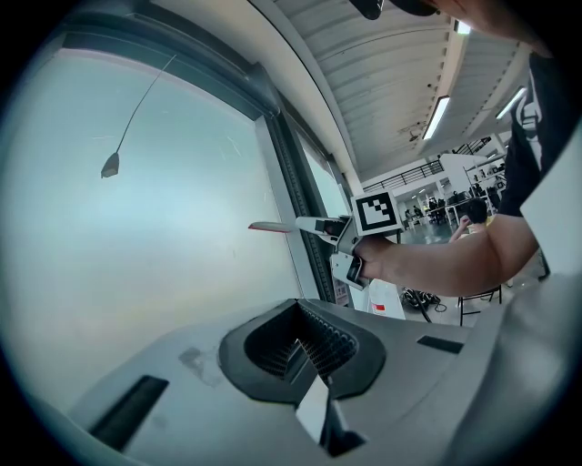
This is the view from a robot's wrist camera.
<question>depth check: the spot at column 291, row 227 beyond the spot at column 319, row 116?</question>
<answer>no</answer>
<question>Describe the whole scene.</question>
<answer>A wide fisheye view shows a large pale, frosted-looking pane in a dark frame on the left, with a dark gripper at the bottom. On the right, a person in a dark top reaches out an arm, with a device bearing a patterned square marker at the hand. Behind is a bright indoor workspace with a ribbed ceiling, strip lights and another person.</answer>
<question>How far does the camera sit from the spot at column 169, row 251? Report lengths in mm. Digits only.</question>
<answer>164</answer>
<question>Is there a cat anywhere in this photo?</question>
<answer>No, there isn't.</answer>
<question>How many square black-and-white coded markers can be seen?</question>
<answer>One</answer>
